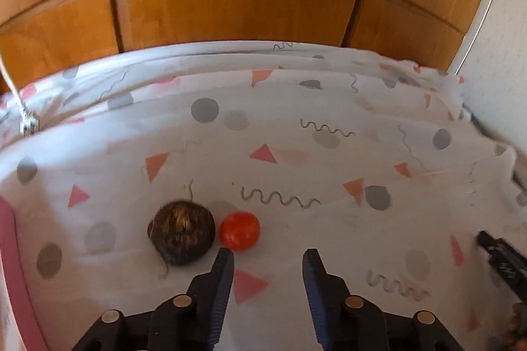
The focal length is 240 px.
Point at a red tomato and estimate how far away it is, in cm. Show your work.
Pixel: (241, 226)
Edge pixels: (219, 231), (259, 231)
Size in the image = 259 − 219 = 40 px
True size ≈ 2.8 cm
Depth = focal length × true size ÷ size in the image = 240 × 2.8 ÷ 40 = 16.8 cm
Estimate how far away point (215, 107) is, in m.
0.253
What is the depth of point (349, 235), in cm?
19.7
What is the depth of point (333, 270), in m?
0.176
